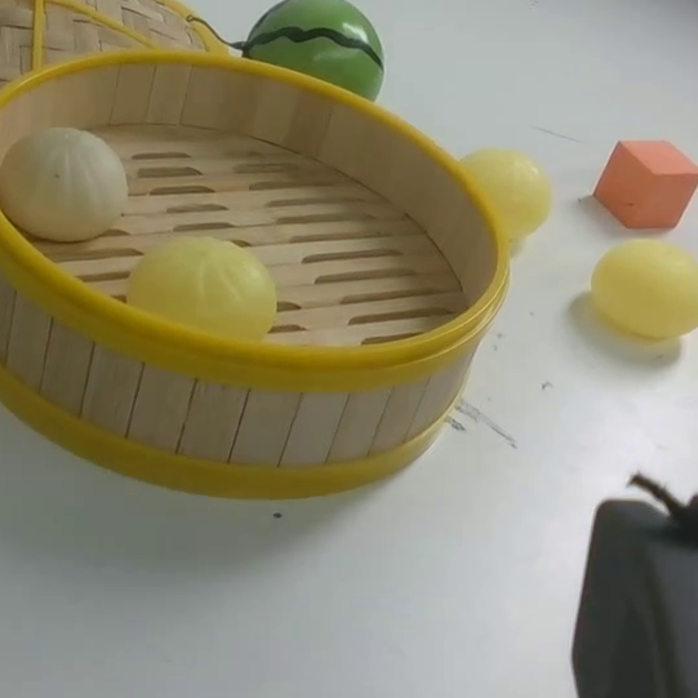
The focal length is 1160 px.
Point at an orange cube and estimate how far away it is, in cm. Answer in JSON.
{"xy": [652, 177], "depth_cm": 60.5}
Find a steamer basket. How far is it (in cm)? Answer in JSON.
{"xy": [274, 164], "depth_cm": 53.6}
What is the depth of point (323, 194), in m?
0.53
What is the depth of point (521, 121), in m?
0.71
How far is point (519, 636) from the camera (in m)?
0.38
